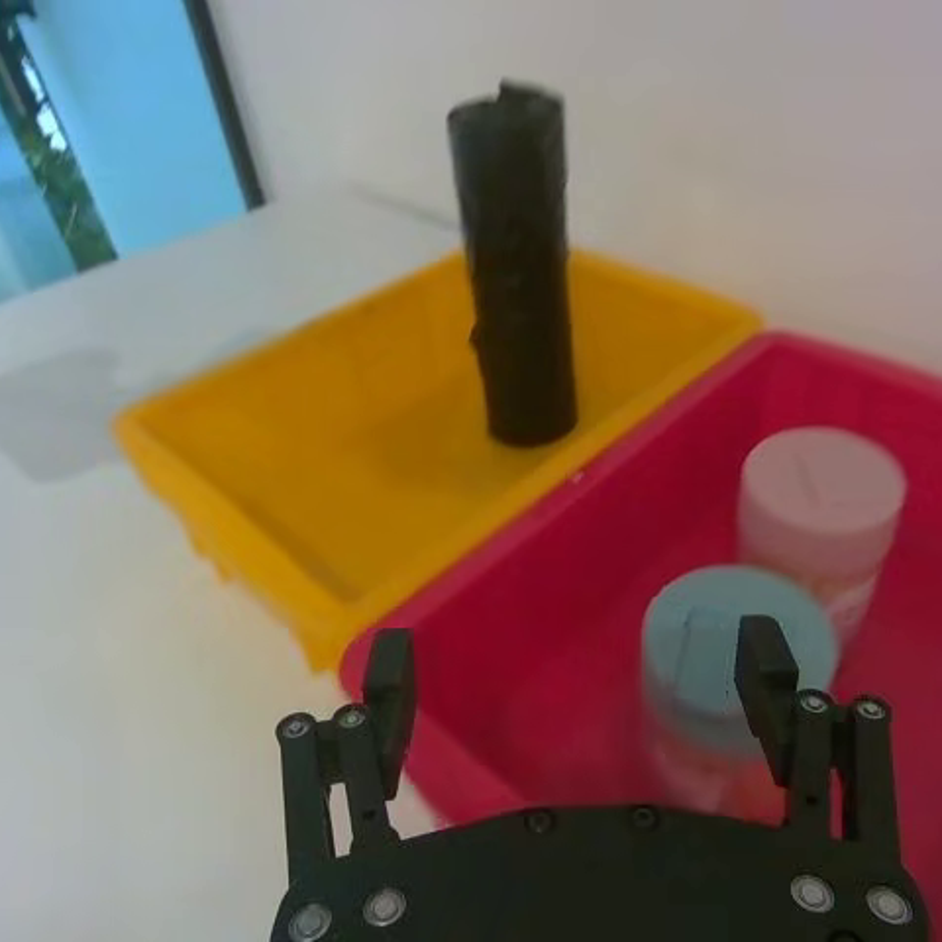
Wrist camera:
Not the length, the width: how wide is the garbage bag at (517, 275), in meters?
0.045 meters wide.

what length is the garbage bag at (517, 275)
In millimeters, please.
170 millimeters, roughly.

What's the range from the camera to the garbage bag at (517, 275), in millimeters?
339 millimeters, roughly.

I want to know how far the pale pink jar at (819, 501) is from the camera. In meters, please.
The camera is 0.241 meters from the pale pink jar at (819, 501).

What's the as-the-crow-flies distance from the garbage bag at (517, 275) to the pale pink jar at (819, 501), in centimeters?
Somewhere around 16.7 centimeters.

